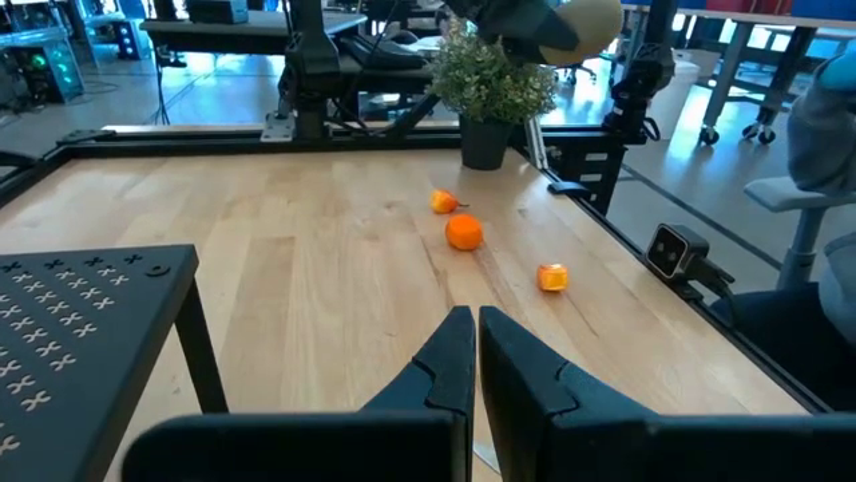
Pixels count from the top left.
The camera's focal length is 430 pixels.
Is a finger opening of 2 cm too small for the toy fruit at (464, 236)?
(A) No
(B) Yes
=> (B)
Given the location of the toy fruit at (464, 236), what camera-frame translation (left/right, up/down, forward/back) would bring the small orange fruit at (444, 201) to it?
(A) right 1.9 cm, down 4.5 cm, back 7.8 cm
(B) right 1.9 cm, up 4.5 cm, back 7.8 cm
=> (A)
